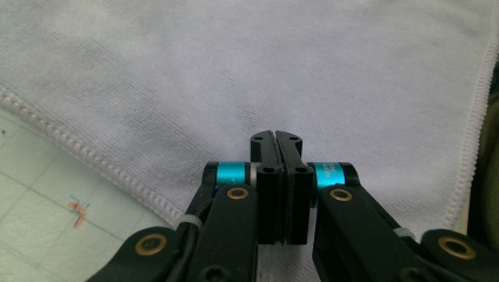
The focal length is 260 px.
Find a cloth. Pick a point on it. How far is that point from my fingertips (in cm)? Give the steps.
Where the fingertips would meet: at (271, 157), depth ≈ 11.4 cm
Cloth: at (147, 81), depth ≈ 12.9 cm
Forward = object depth - fingertip depth = 12.9 - 11.4 = 1.5 cm
Right of the fingertips ≈ -6.1 cm
Down from the fingertips ≈ -3.8 cm
Distance = √(forward² + right² + down²) = √(1.5² + (-6.1)² + (-3.8)²) = 7.3 cm
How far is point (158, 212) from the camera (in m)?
0.104
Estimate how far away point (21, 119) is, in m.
0.116
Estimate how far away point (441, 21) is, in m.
0.162
